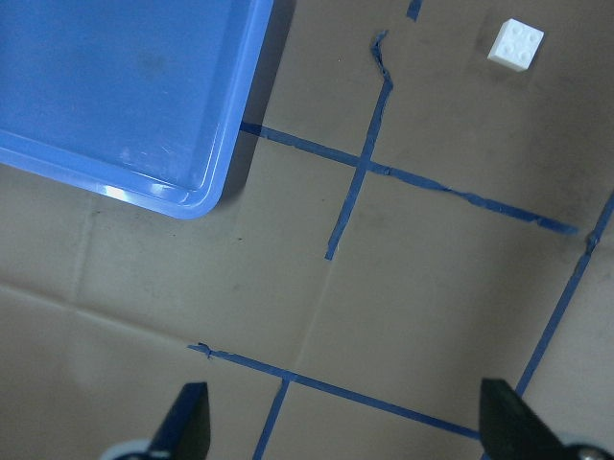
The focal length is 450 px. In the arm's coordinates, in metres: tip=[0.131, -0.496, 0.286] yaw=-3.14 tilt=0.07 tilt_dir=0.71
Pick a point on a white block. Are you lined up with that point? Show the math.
White block: pixel (516, 42)
Where the gripper would land: (336, 242)
Offset right in the picture ≈ 0.155 m
Offset up in the picture ≈ 0.179 m
Picture right, in the arm's axes = (cos(yaw), sin(yaw)) = (cos(-3.14), sin(-3.14)) = (-1.000, -0.002)
Picture up, in the arm's axes = (-sin(yaw), cos(yaw)) = (0.002, -1.000)
Move = offset right × picture right + offset up × picture up = 0.155 × (-1.000, -0.002) + 0.179 × (0.002, -1.000) = (-0.155, -0.179) m
Target = tip + move = (0.131, -0.496) + (-0.155, -0.179) = (-0.024, -0.675) m
Length of the move = √((-0.155)² + (-0.179)²) = 0.237 m
Lined up (within 0.02 m)? 0.237 ≥ 0.02, so no
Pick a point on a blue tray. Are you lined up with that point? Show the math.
Blue tray: pixel (125, 93)
Where the gripper would land: (336, 242)
Offset right in the picture ≈ -0.201 m
Offset up in the picture ≈ 0.149 m
Picture right, in the arm's axes = (cos(yaw), sin(yaw)) = (cos(-3.14), sin(-3.14)) = (-1.000, -0.002)
Picture up, in the arm's axes = (-sin(yaw), cos(yaw)) = (0.002, -1.000)
Move = offset right × picture right + offset up × picture up = -0.201 × (-1.000, -0.002) + 0.149 × (0.002, -1.000) = (0.201, -0.149) m
Target = tip + move = (0.131, -0.496) + (0.201, -0.149) = (0.332, -0.645) m
Length of the move = √(0.201² + (-0.149)²) = 0.250 m
Lined up (within 0.02 m)? 0.250 ≥ 0.02, so no
